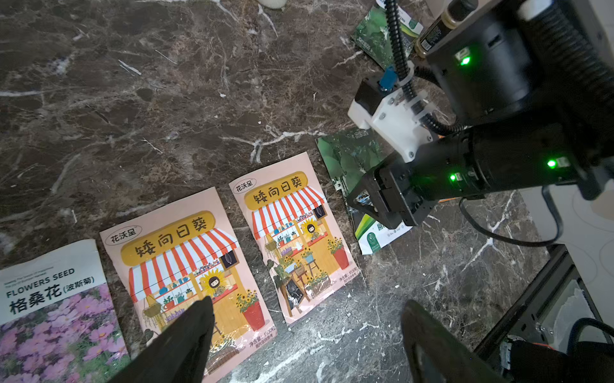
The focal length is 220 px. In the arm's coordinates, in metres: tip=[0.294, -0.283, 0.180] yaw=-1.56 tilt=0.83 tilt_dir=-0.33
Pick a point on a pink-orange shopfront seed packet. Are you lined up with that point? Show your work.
Pink-orange shopfront seed packet: at (308, 259)
Spot straight below the gripper: (253, 281)
Offset right in the image ≈ 0.065 m
Offset up in the image ≈ 0.022 m
Image right, in the arm's axes = (cos(yaw), sin(yaw)) = (cos(-1.56), sin(-1.56)) = (0.011, -1.000)
Image up, in the arm's axes = (-sin(yaw), cos(yaw)) = (1.000, 0.011)
Move = offset right × image right + offset up × image up = 0.065 × (0.011, -1.000) + 0.022 × (1.000, 0.011) = (0.023, -0.065) m
Target = tip + move = (0.294, -0.283) + (0.023, -0.065) = (0.317, -0.348) m
Distance to move = √(0.023² + (-0.065)²) = 0.069 m
Lined up (within 0.02 m)? 0.069 ≥ 0.02, so no
